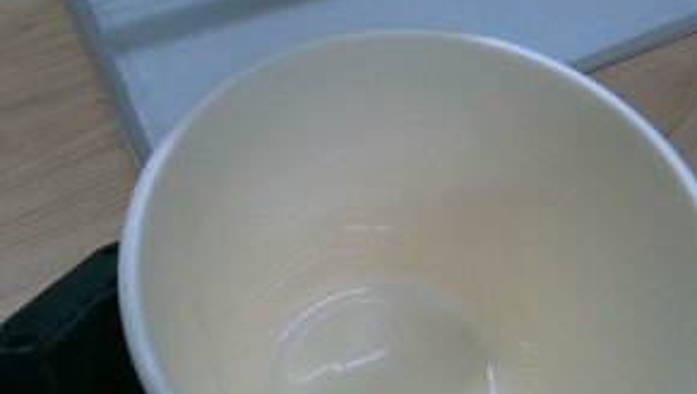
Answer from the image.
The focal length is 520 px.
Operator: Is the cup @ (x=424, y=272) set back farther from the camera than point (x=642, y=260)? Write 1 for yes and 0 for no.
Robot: 1
